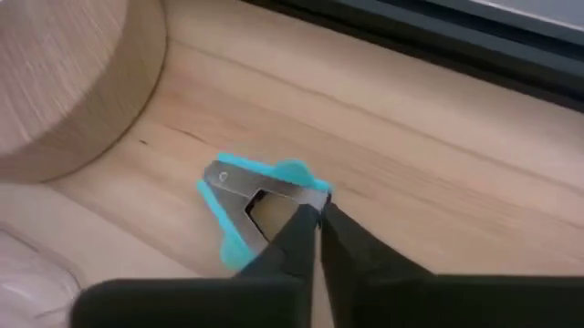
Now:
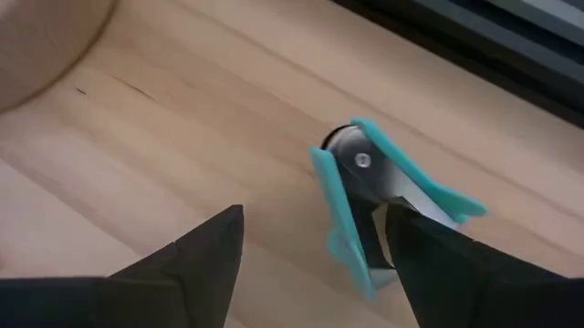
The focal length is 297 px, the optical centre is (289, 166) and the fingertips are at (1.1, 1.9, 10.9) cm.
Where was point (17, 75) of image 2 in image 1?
[95, 135]
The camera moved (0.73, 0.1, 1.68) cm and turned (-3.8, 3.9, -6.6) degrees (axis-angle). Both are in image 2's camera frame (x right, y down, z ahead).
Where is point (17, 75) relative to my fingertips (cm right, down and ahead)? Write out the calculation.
In image 1: (95, 135)
Lens distortion: small
With the camera's turn undone = (95, 135) rotated by (3.8, -3.9, 6.6) degrees = (69, 88)
Parallax in x = 69 − 17 = 52 px
Pixels from centre = 69 − 289 = -220 px
Depth = (focal length × move right − pixels from centre × move ahead) / parallax = (297 × 0.73 − (-220) × 1.68) / 52 = (216.81 − (-369.6)) / 52 = 586.41 / 52 = 11.3 cm
Right of the camera ≈ -10.5 cm
Down from the camera ≈ -3.5 cm
Offset = (right, down, depth) − fingertips = (-10.5, -3.5, 11.3) − (1.1, 1.9, 10.9) = (-11.6, -5.4, 0.4) cm
Between the fingers? no
